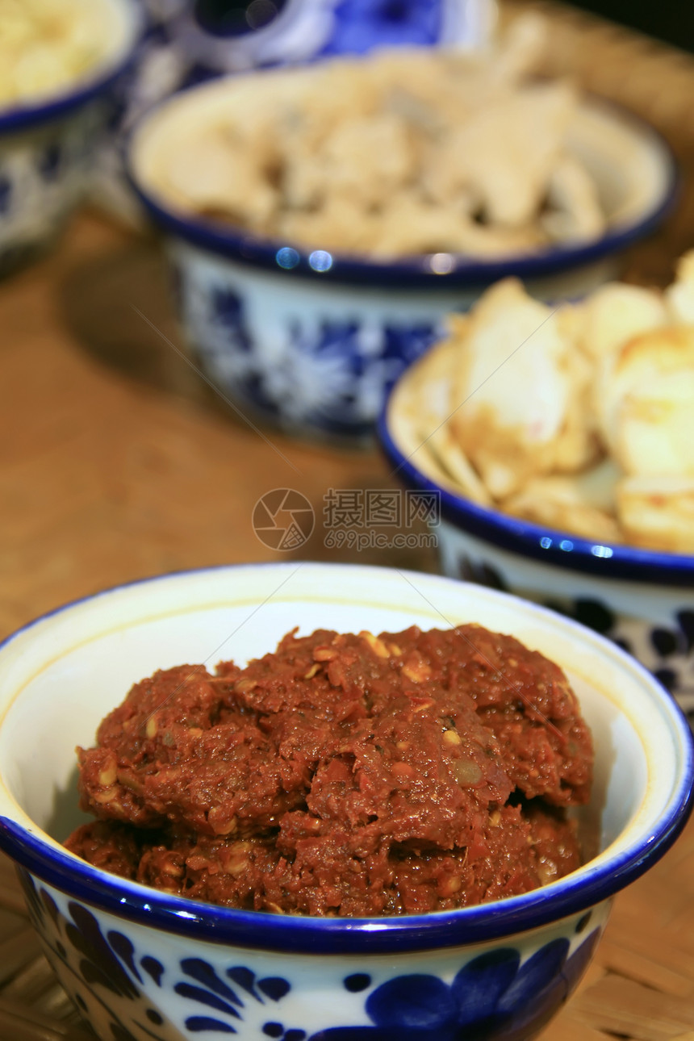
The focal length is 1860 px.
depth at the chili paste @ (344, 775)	280 millimeters
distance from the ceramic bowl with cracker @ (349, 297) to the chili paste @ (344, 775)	165 millimeters
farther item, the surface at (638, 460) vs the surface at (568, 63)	the surface at (568, 63)
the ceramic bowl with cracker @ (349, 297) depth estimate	419 millimeters
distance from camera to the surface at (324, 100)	461 millimeters
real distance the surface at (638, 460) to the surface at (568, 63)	242 millimeters
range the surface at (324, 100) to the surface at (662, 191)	86 millimeters
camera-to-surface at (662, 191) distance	454 millimeters
